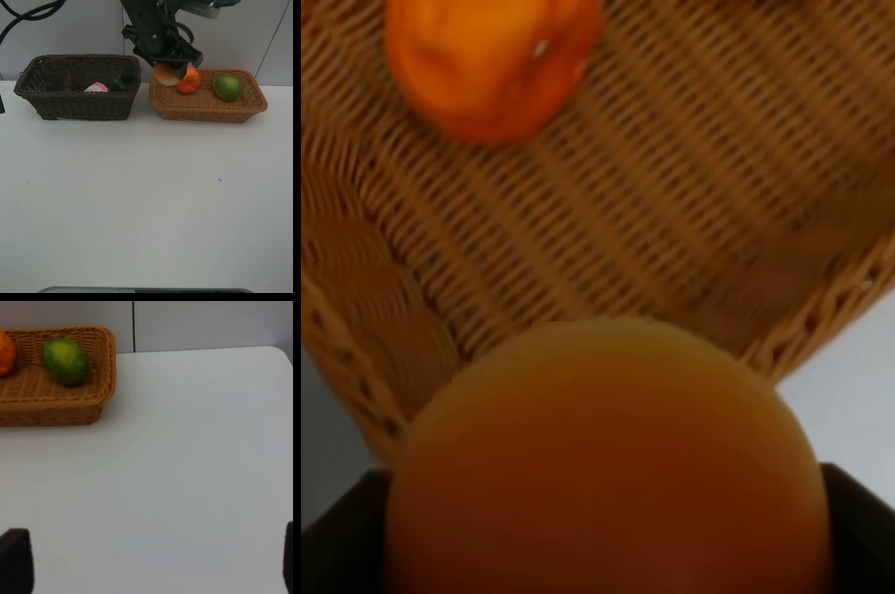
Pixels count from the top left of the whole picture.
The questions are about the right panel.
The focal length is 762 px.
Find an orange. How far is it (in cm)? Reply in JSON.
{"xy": [491, 55], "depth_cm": 23.7}
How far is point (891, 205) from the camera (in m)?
0.24
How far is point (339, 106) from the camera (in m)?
0.28
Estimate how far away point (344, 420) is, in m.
0.29
